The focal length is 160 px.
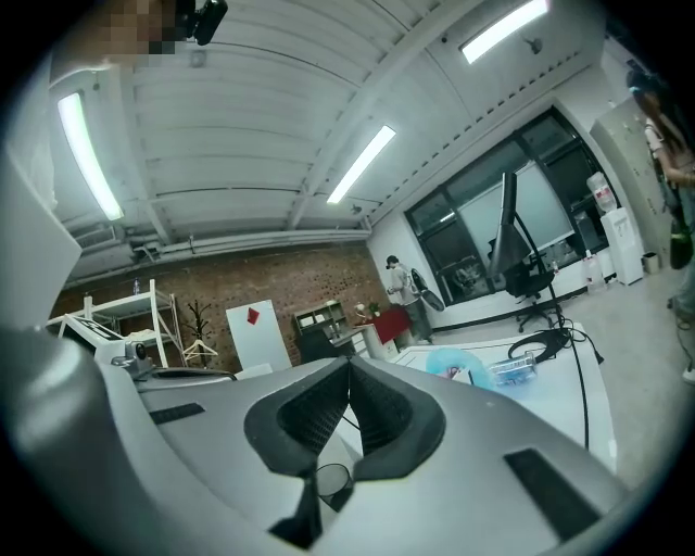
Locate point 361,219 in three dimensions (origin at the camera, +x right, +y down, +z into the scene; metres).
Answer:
(0.295, -1.347, 3.631)

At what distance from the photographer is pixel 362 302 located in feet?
10.74

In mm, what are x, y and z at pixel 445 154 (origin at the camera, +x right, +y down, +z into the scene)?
(1583, -2013, 2063)

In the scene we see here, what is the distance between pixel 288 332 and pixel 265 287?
784 millimetres

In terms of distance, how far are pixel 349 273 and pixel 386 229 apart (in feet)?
4.14

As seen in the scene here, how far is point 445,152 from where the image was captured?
2.05 metres

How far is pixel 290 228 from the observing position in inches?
104.41

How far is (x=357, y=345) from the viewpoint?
2439 millimetres

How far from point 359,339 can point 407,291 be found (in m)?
1.12

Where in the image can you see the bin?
[335,478]

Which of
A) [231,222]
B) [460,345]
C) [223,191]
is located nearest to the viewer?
[460,345]

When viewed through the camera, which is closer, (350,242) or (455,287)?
(455,287)

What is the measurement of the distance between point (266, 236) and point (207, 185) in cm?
104.0

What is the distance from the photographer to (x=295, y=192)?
214.5cm

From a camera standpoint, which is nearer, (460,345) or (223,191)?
(460,345)

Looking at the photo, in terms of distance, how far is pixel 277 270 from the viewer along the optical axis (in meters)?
2.57

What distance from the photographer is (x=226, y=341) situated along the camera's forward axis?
6.020 feet

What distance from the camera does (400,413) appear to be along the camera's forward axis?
6.7 cm
